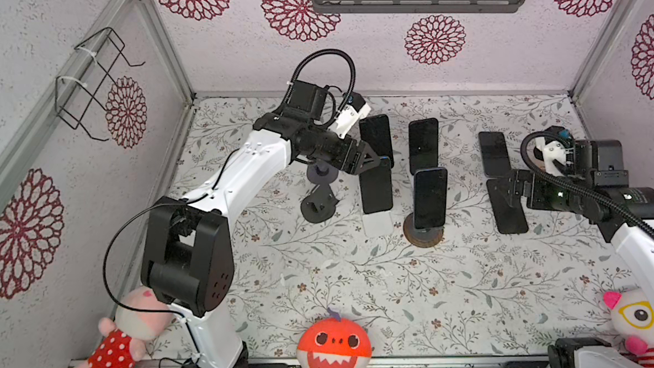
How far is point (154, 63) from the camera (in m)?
1.11
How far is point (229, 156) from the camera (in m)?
0.58
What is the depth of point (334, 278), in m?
0.89
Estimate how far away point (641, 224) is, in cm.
51.0
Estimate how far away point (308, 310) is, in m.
0.84
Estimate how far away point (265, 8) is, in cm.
106.5
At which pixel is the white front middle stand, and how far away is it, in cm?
(378, 225), 95.8 cm
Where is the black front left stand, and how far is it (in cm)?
(321, 203), 94.6 cm
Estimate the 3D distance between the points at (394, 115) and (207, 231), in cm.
79.4
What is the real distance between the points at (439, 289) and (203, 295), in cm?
54.2
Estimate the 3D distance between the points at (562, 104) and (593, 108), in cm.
10.1
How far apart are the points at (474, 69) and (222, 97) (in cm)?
77.0
